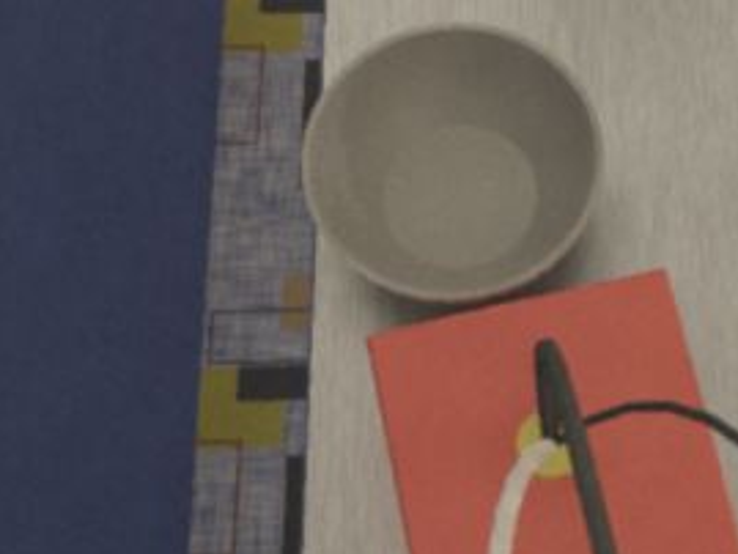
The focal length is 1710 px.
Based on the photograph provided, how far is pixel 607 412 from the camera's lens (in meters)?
0.556

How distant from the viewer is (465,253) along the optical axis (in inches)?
27.34

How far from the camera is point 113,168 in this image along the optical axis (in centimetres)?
118.5

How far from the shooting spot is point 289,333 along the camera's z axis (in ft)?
4.751

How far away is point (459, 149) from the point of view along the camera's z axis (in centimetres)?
71.1

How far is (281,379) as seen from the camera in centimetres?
143.5

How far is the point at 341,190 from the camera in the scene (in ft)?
2.277
